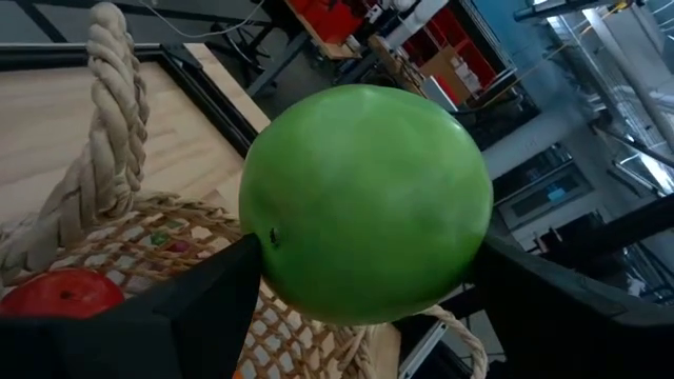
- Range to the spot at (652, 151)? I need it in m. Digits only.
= 4.5
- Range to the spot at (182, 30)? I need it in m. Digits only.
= 2.5
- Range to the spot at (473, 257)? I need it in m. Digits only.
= 0.1
